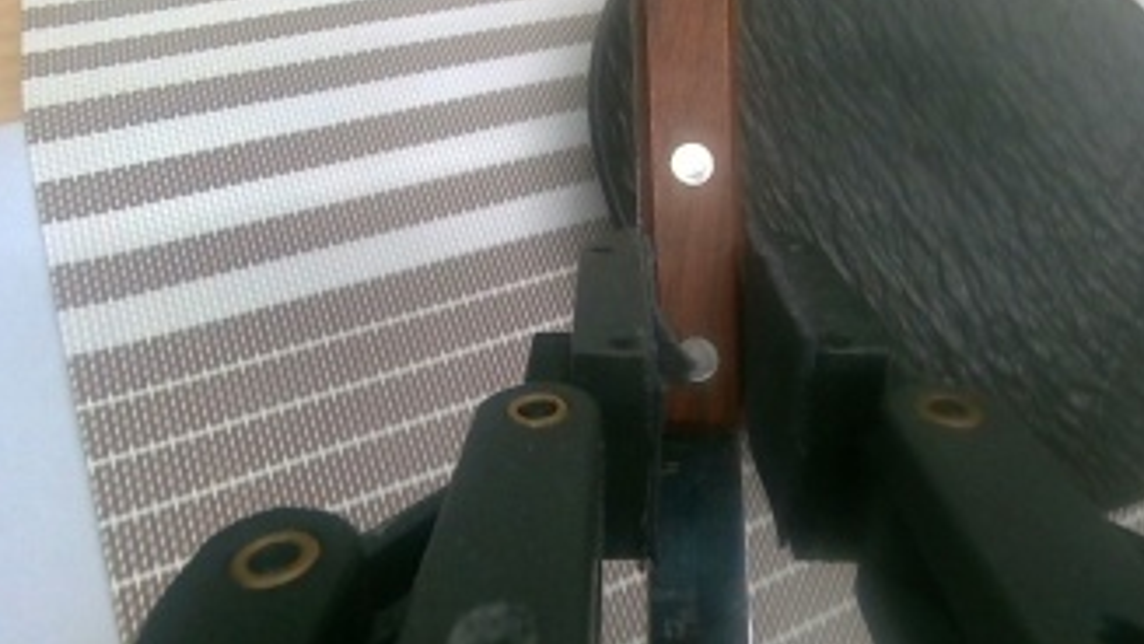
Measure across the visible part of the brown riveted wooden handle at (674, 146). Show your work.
Physical size ≈ 1.3 cm
Endpoints: (637, 148), (731, 145)
Apparent size = √((731 − 637)² + (148 − 145)²) = 94 px
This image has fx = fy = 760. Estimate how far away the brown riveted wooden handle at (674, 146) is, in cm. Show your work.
Depth = focal length × physical size / apparent size = 760 × 1.3 / 94 = 10.5 cm
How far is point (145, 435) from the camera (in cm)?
16.2
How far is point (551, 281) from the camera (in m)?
0.20
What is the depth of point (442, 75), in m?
0.21
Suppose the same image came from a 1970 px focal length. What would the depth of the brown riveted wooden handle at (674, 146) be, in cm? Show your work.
Depth = focal length × physical size / apparent size = 1970 × 1.3 / 94 = 27.2 cm
